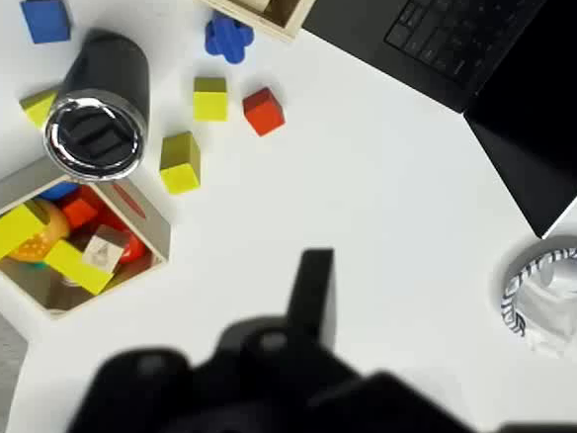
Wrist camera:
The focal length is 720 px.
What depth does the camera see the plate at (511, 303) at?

85.5cm

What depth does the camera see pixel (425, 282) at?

84.1cm

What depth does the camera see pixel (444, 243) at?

80.8cm

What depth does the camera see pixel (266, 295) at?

82.6cm

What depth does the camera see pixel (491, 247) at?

82.0cm

